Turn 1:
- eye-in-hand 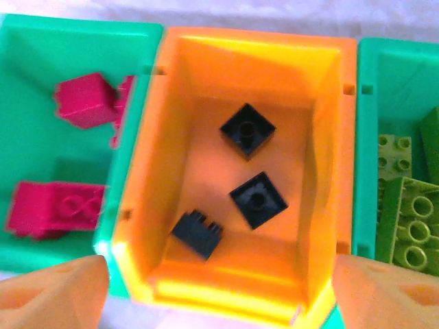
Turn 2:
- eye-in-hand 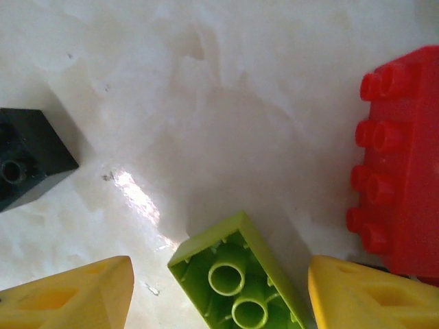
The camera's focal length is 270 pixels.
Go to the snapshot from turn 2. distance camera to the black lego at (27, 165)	10 centimetres
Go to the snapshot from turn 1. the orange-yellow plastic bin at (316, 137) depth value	20 centimetres
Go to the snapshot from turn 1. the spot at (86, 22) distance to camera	18 centimetres
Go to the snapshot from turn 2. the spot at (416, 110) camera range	7 centimetres
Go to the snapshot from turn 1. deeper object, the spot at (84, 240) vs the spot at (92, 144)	the spot at (92, 144)
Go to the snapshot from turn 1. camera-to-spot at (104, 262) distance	9 centimetres
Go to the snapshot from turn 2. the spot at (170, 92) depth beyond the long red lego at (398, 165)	3 centimetres
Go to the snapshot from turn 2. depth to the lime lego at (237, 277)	10 centimetres
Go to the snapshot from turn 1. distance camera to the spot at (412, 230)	17 centimetres
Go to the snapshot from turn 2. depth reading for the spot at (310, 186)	11 centimetres
